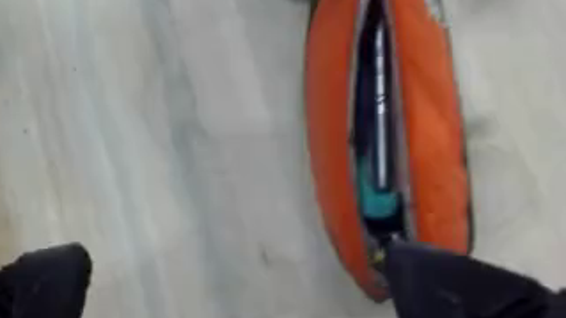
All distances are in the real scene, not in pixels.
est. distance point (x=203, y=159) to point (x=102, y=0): 5.7 inches.
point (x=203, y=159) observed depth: 17.2 inches.
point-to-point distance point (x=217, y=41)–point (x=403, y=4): 5.8 inches.
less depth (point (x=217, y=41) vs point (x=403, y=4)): Point (x=403, y=4).
